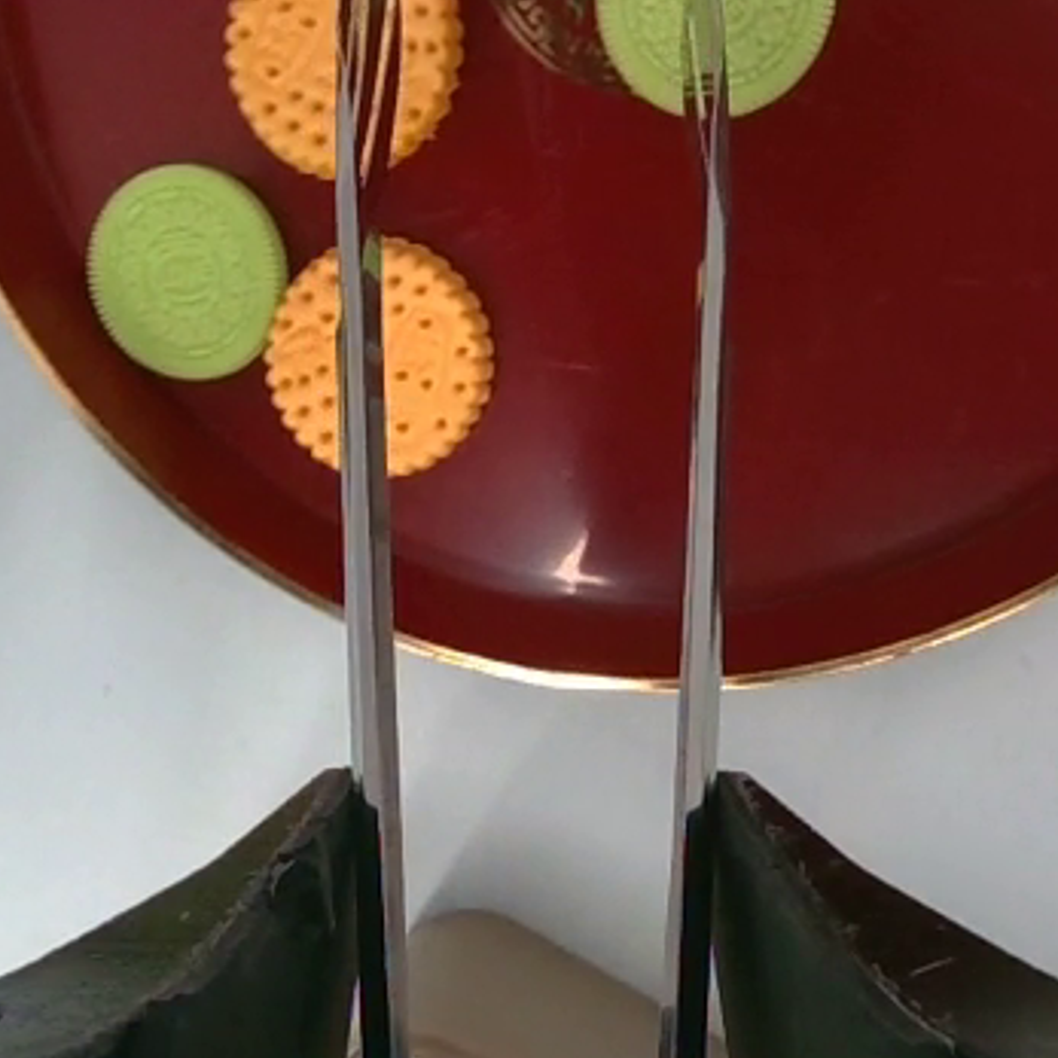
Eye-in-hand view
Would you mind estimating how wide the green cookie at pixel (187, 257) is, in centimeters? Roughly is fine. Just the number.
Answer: 4
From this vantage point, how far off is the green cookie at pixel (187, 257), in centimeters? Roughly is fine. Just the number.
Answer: 25
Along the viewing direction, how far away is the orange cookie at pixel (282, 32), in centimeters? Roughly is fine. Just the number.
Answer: 23
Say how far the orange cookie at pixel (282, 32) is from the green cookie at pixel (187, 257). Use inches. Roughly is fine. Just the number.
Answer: 2
